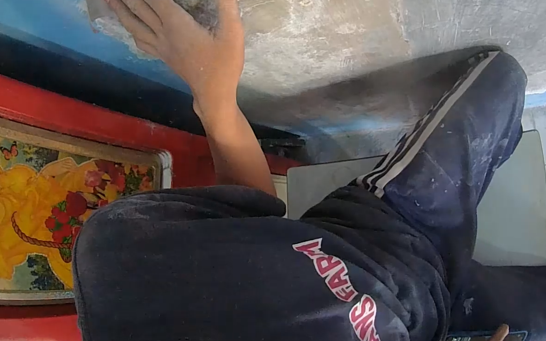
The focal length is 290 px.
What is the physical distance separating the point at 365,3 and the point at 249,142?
0.214 metres

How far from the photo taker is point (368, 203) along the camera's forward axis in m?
0.411

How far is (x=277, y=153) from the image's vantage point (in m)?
0.827

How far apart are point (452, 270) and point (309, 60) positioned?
0.405 meters

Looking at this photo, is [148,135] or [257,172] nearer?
[257,172]

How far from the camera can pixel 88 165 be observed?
1.089 ft

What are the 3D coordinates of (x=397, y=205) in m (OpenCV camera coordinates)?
(0.183, 0.055, 0.390)

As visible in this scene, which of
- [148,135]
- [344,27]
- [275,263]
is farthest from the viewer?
[148,135]

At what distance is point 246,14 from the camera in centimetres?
29.0

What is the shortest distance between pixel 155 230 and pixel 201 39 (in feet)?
0.555

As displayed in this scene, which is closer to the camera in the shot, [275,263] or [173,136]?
[275,263]

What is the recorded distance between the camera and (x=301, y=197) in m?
0.663

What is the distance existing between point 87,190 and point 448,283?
534 millimetres

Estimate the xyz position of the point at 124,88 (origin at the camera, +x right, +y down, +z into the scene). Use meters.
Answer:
(-0.284, -0.146, 0.470)

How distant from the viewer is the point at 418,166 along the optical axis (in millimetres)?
374

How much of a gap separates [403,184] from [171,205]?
0.318 meters

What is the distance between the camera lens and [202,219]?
0.225m

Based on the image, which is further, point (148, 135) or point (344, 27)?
point (148, 135)

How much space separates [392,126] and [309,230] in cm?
68.3

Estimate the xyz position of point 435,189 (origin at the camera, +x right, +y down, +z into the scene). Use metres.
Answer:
(0.236, 0.035, 0.367)

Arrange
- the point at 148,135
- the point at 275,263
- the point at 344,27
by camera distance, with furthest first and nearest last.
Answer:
1. the point at 148,135
2. the point at 344,27
3. the point at 275,263

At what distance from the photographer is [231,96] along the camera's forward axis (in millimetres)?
274

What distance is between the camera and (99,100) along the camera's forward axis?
469mm
